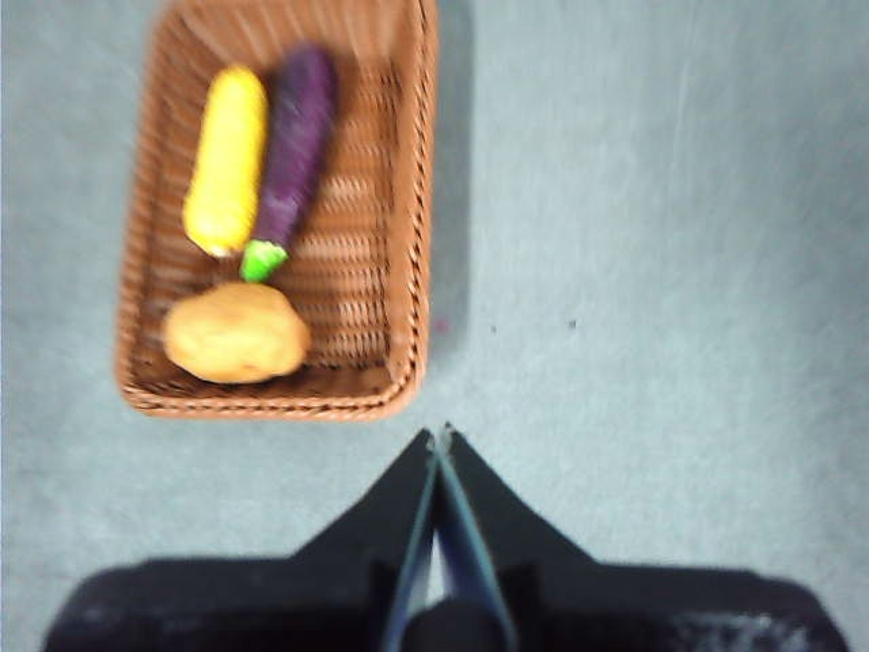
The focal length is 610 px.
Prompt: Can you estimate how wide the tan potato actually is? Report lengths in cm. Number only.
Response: 8.7

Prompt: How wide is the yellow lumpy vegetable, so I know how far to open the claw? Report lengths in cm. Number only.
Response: 4.1

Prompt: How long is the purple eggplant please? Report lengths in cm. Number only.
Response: 15.4

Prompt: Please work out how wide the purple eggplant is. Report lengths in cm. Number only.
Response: 3.3

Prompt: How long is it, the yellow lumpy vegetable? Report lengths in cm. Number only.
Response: 13.2

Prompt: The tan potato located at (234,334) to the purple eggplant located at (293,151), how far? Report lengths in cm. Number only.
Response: 12.8

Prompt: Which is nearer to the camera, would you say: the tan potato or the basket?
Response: tan potato

